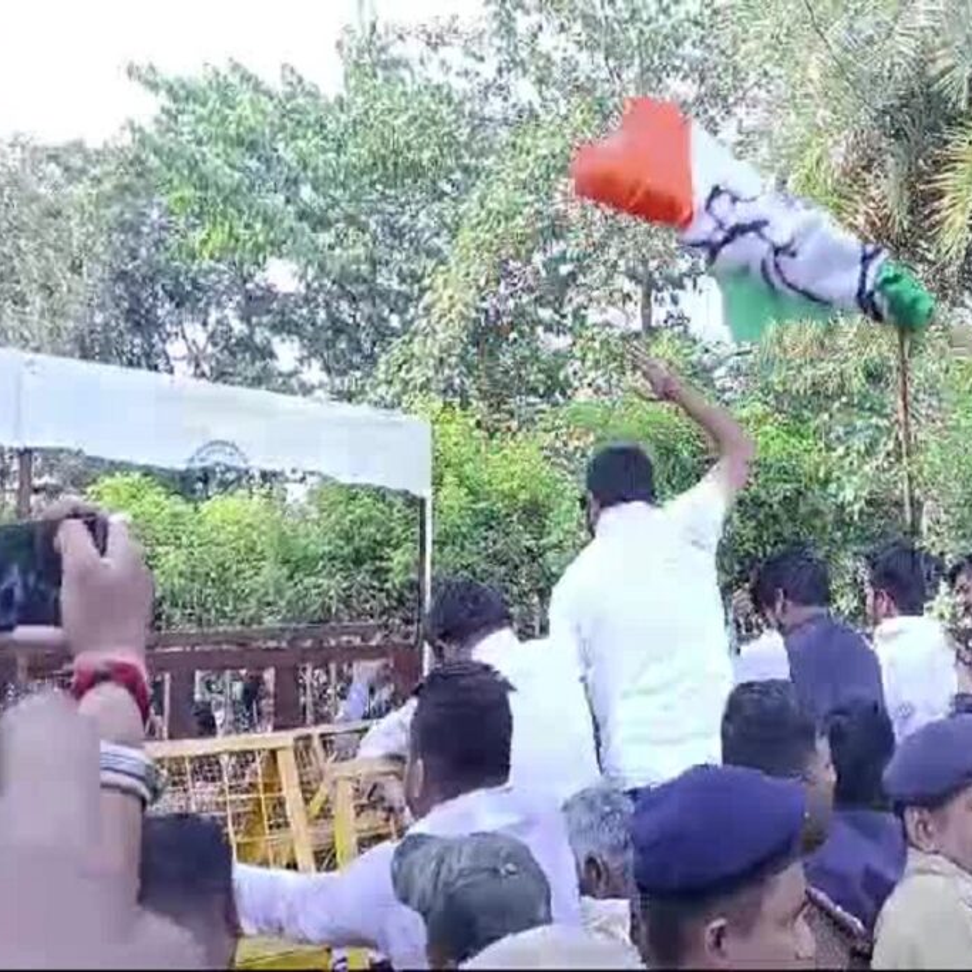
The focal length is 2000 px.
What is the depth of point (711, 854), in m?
2.129
